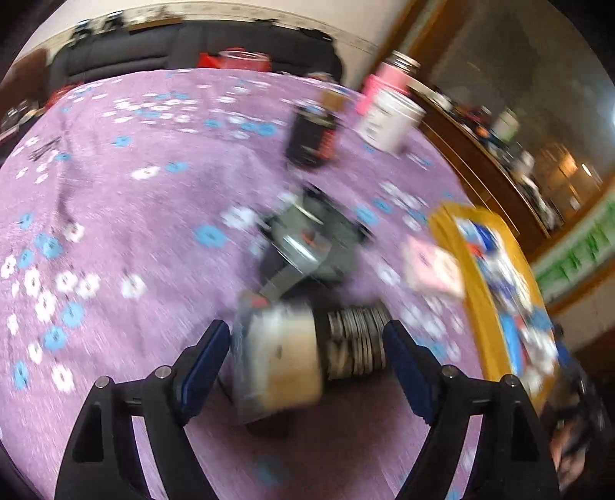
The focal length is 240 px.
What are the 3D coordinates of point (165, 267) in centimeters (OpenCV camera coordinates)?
(-10.0, 0.6, 14.6)

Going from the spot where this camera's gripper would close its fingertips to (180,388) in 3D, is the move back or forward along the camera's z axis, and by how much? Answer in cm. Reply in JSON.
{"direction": "back", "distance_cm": 6.8}

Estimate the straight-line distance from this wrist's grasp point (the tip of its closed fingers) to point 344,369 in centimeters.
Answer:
3.5

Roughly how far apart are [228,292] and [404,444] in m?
0.180

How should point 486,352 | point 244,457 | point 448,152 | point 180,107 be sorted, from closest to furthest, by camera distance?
point 244,457 < point 486,352 < point 180,107 < point 448,152

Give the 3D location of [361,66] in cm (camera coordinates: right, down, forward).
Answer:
(40.9, -144.4, 130.2)

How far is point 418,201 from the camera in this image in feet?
1.057

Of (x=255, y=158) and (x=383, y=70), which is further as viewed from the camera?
(x=383, y=70)

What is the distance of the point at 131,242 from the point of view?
14.4 cm

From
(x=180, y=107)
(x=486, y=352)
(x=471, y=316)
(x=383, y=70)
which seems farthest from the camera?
(x=383, y=70)

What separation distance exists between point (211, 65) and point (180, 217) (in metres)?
0.966

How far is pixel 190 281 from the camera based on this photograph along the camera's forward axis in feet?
0.488

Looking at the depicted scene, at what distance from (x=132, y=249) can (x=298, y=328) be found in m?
0.136

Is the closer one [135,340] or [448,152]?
[135,340]

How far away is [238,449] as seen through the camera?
0.102m

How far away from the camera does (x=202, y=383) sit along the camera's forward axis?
0.246ft

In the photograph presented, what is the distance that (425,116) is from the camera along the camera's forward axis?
0.926m

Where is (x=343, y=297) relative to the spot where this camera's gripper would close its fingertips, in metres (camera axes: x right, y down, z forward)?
(0.030, -0.004, 0.055)

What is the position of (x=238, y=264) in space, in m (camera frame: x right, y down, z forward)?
(-0.050, 0.004, 0.168)

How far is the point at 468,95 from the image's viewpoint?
838 millimetres

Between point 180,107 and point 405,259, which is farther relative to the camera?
point 180,107

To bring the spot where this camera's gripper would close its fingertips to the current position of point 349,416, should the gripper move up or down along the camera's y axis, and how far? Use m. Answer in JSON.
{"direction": "down", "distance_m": 0.074}

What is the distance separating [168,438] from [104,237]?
0.167 metres

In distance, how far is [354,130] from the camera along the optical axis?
38.6cm

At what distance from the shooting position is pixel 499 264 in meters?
0.282

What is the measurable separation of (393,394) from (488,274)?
21.2 centimetres

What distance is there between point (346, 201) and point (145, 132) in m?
0.263
